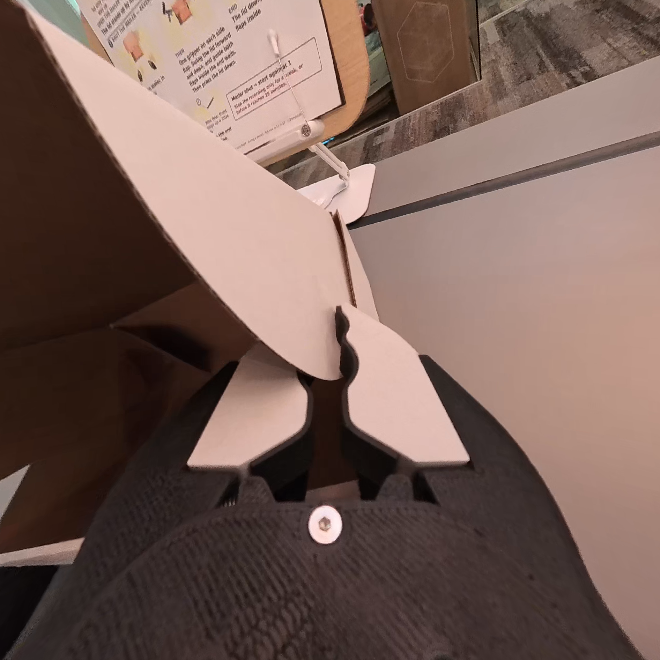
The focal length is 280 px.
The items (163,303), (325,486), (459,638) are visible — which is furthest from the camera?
(163,303)

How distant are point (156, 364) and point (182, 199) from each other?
286 mm

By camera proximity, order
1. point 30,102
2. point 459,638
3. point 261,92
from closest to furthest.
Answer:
point 459,638, point 30,102, point 261,92

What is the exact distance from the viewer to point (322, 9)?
269 mm

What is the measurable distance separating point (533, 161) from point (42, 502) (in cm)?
57.6

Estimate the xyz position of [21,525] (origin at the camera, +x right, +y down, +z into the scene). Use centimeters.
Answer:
(-22.4, 14.2, 20.4)

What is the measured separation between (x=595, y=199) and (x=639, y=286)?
0.360 feet

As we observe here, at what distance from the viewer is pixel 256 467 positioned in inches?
2.54

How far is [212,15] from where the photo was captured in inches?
11.75

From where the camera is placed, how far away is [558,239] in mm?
260

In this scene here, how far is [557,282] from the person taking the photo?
23.9cm

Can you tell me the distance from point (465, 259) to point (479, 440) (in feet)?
0.885

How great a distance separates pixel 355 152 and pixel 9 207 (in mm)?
2680

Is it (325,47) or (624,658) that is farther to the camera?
(325,47)

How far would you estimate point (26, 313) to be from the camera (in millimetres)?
177

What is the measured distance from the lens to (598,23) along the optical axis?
177.3 cm

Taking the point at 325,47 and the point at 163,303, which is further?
the point at 325,47

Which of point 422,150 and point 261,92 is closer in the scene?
point 261,92

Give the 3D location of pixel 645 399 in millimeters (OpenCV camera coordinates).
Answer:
(194, 43, 174)

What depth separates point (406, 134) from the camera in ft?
6.883

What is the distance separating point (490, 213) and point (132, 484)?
37.5 centimetres

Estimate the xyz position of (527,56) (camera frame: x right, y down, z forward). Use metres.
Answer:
(1.368, -1.894, 1.949)

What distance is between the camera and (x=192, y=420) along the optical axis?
7.5cm
